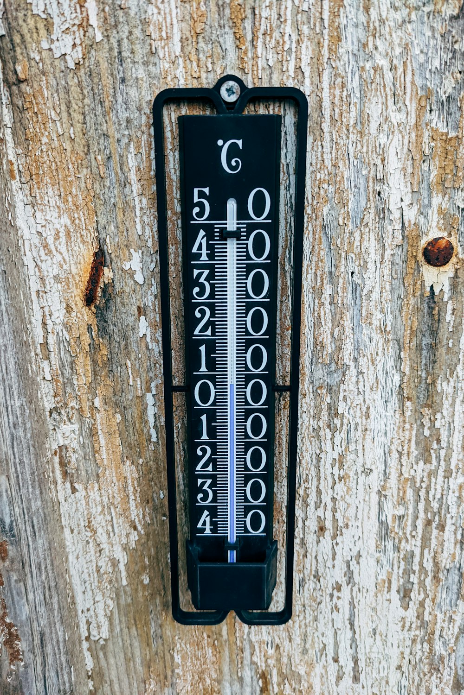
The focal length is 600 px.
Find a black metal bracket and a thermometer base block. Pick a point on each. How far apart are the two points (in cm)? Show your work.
Black metal bracket: pixel (295, 329), depth ≈ 22.0 cm
Thermometer base block: pixel (231, 582), depth ≈ 22.3 cm
Gap across the image ≈ 9.7 cm
Depth gap = 22.3 - 22.0 = 0.3 cm
Total distance = √(gap across the image² + depth gap²) = √(9.7² + 0.3²) = 9.7 cm
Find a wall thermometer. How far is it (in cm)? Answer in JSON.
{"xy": [232, 351], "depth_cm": 21.5}
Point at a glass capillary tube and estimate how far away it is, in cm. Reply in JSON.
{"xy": [232, 373], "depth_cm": 21.6}
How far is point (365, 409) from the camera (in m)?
0.231
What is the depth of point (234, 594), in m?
0.223
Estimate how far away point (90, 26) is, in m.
0.208
